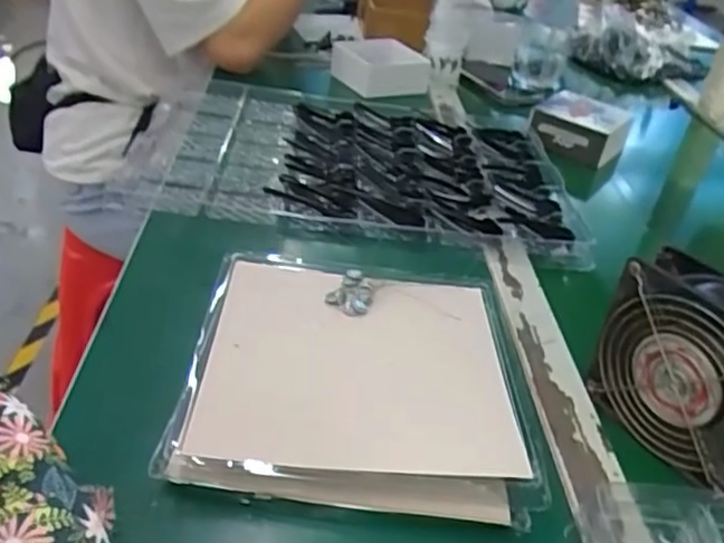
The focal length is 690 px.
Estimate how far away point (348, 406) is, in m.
0.438
